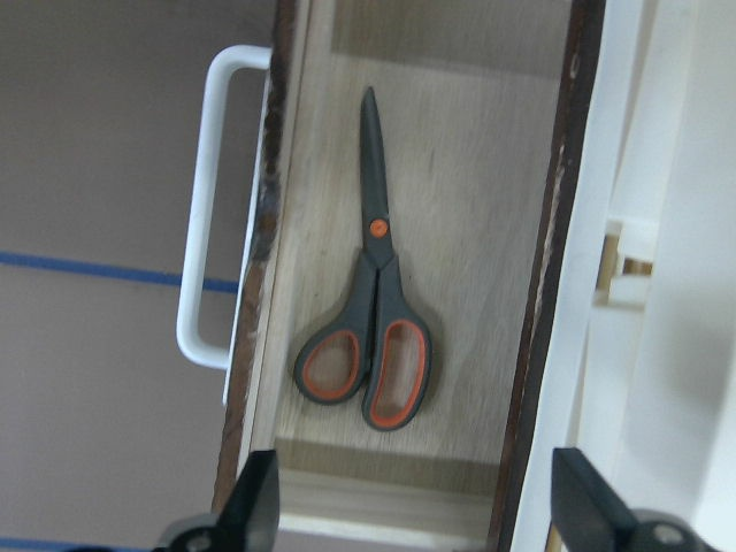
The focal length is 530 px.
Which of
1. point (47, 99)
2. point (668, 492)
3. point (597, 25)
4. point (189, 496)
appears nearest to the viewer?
point (597, 25)

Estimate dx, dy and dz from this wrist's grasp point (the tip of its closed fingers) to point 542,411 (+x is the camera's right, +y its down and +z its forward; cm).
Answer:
(5.4, -0.5, 4.7)

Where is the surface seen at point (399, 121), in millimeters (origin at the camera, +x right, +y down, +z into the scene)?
(14, -83, 287)

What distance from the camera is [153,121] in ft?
1.389

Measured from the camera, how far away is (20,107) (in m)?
0.413

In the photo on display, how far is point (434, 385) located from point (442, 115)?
15.0 cm

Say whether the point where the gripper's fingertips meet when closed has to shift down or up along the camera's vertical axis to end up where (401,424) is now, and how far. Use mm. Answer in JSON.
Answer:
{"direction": "down", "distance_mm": 24}

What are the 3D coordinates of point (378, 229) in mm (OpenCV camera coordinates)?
(3, -25, 287)

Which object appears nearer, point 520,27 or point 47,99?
point 520,27

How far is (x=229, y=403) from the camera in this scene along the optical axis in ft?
0.709

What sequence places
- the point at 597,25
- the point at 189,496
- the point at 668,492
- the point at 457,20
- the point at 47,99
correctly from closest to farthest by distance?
the point at 597,25 < the point at 668,492 < the point at 457,20 < the point at 47,99 < the point at 189,496

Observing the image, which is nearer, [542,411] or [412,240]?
[542,411]

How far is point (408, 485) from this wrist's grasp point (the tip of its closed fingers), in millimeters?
157

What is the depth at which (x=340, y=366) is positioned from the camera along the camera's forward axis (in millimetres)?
286

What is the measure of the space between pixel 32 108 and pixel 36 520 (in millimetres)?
341

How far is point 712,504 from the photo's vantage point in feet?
0.674

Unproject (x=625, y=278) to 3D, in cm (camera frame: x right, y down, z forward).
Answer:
(11.8, 0.2, 24.9)

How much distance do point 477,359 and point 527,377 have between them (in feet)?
0.302

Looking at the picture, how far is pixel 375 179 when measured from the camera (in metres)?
0.287

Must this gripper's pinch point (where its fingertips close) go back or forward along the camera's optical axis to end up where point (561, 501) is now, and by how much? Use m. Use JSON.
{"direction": "back", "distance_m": 0.020}

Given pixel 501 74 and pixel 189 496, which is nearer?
pixel 501 74

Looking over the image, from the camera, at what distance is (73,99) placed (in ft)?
1.366

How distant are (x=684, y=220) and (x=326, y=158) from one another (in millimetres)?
174

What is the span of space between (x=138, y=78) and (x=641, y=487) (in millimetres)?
434

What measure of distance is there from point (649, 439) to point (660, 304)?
6.0cm

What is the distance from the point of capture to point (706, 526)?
20.7cm

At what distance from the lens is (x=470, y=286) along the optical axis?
29.6 centimetres
